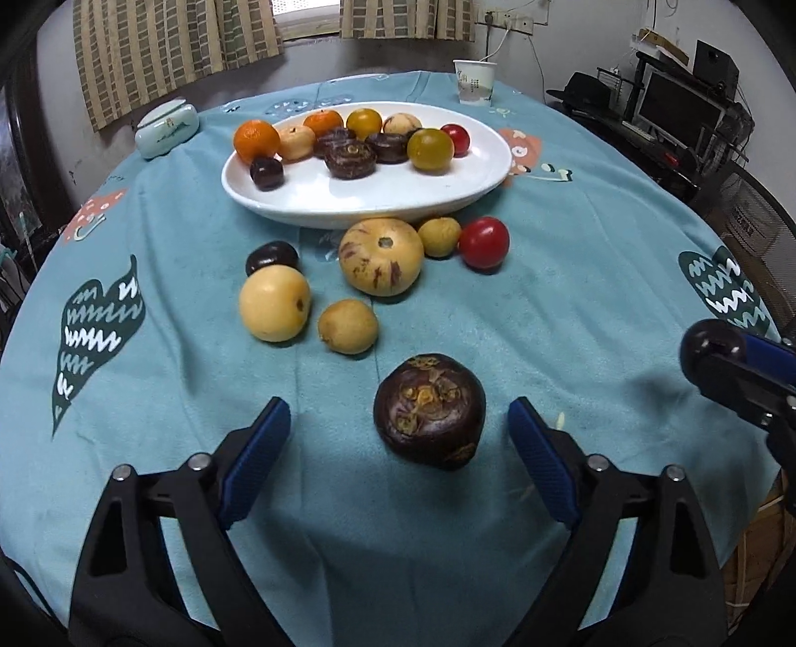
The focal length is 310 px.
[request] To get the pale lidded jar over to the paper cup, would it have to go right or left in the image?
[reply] right
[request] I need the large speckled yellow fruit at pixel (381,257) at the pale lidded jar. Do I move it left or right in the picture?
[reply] left
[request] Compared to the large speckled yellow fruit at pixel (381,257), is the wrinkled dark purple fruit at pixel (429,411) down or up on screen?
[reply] down
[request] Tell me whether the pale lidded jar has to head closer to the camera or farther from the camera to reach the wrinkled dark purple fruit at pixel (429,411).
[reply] closer
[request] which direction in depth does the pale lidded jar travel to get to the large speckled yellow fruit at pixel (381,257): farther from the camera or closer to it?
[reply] closer
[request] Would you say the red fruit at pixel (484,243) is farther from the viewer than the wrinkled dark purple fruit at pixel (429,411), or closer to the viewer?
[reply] farther
